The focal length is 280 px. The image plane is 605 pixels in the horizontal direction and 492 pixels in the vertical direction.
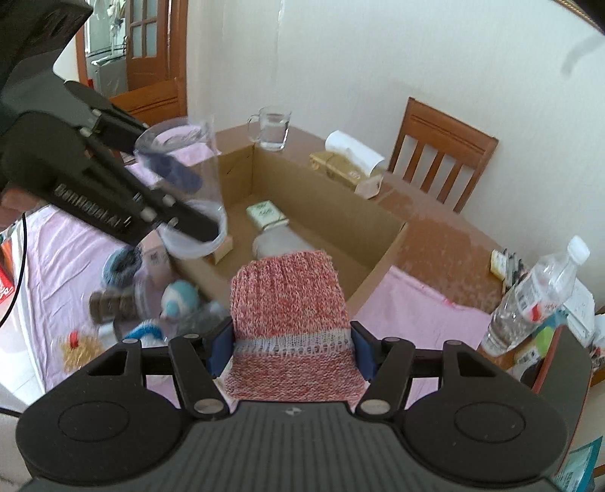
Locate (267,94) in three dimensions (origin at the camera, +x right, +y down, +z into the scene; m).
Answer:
(-0.140, -0.936, 1.400)

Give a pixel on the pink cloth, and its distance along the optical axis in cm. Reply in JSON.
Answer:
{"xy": [416, 307], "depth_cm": 38.1}

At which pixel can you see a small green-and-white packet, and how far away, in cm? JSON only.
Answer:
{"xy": [265, 212], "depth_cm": 45.2}

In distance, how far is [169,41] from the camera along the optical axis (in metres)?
1.483

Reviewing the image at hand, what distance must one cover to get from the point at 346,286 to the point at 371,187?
24.3 centimetres

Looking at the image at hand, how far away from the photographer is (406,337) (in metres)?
0.345

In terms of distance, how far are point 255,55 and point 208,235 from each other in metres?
1.638

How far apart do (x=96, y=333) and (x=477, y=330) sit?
1.701 ft

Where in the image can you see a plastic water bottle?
(529, 303)

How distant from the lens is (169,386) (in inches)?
10.45

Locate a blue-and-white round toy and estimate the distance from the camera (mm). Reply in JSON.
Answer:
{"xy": [178, 299], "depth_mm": 301}

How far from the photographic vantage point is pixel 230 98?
5.277 feet

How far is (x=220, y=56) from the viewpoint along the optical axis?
1463 millimetres

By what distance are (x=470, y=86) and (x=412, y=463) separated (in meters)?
1.163

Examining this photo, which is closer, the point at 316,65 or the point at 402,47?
the point at 402,47

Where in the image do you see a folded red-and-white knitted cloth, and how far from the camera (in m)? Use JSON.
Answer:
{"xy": [287, 303], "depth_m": 0.123}

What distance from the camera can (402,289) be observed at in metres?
0.402

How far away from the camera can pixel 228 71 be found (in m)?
1.492

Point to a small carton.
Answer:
(223,250)

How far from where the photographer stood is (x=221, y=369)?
101 millimetres

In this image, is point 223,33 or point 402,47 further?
point 223,33

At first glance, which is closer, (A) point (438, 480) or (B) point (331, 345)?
(A) point (438, 480)

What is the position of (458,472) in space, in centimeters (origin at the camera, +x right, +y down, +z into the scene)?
(2.9, 3.7, 3.2)
